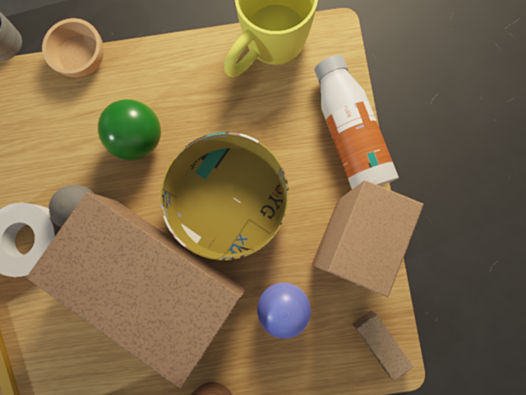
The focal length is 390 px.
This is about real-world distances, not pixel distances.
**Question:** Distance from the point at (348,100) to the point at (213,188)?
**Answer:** 15 centimeters

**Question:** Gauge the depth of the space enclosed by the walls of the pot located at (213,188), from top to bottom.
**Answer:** 4 centimeters

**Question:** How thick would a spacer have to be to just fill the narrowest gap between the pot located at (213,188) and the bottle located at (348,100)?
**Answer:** 6 centimeters

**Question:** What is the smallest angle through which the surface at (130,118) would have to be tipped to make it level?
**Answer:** 21°

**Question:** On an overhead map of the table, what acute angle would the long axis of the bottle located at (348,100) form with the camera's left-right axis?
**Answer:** 71°

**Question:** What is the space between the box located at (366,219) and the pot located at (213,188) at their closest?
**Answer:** 4 centimeters

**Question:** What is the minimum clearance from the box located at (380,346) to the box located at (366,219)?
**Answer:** 3 centimeters

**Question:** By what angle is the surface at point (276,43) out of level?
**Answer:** 88°

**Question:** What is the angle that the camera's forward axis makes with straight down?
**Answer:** 8°

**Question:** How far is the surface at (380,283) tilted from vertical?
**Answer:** 90°

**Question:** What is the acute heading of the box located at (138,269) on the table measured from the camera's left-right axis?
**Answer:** 33°

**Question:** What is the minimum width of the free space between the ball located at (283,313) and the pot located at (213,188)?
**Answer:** 3 centimeters

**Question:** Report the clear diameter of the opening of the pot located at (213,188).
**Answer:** 11 centimeters

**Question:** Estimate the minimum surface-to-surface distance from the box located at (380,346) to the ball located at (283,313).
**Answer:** 4 centimeters

